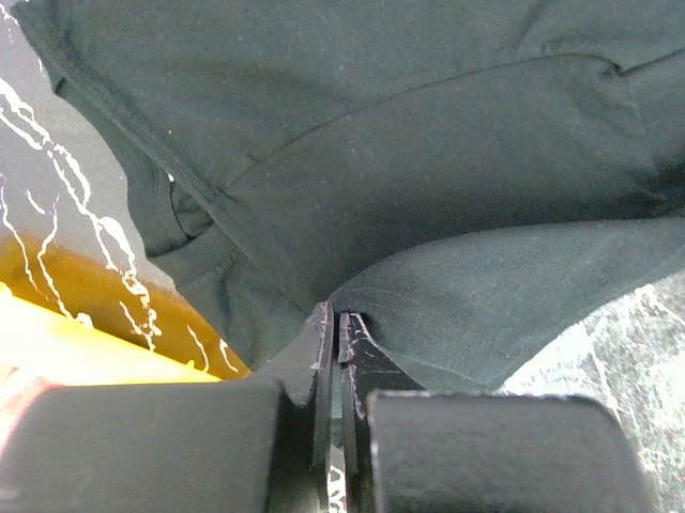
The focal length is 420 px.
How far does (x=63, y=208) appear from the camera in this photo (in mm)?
266

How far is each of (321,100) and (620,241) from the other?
0.566ft

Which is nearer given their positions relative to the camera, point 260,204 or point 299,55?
point 299,55

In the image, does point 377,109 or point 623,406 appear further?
point 623,406

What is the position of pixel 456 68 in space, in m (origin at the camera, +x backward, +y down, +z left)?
(-0.225, -0.104, -0.061)

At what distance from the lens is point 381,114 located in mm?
233

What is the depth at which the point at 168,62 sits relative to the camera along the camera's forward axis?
23.3cm

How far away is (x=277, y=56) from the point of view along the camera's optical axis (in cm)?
22.8

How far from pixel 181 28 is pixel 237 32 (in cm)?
3.2

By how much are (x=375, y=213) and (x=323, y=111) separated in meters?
0.065

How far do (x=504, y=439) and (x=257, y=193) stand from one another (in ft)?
0.745

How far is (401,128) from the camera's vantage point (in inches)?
9.22

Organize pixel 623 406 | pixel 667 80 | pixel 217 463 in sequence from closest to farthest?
pixel 217 463, pixel 667 80, pixel 623 406

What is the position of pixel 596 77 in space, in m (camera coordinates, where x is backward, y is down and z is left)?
(-0.221, -0.098, -0.135)

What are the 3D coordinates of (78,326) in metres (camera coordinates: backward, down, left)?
(-0.282, 0.045, 0.181)

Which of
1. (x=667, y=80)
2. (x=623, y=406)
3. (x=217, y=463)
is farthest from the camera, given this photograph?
(x=623, y=406)

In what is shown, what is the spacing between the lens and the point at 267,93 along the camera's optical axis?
23.4cm

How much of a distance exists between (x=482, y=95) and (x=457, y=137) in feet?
0.083

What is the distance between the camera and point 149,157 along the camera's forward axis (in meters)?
0.245

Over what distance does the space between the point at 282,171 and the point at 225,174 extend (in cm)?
3.3

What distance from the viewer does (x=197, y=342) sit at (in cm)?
28.5

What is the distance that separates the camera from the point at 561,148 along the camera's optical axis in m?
0.232

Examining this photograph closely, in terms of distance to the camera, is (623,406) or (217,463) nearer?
(217,463)
